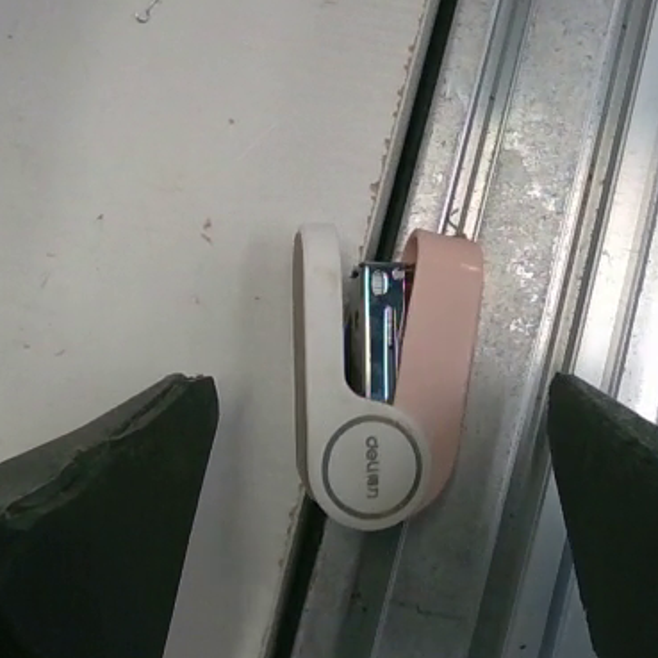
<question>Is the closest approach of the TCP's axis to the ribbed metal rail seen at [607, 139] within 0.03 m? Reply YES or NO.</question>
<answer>NO</answer>
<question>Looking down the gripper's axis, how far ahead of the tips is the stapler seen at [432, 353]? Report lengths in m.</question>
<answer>Roughly 0.007 m.</answer>
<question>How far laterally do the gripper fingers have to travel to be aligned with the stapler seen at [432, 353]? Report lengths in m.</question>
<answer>Probably 0.012 m to the right.</answer>
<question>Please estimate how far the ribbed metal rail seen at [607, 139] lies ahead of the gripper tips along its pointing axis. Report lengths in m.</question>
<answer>Close to 0.062 m.</answer>
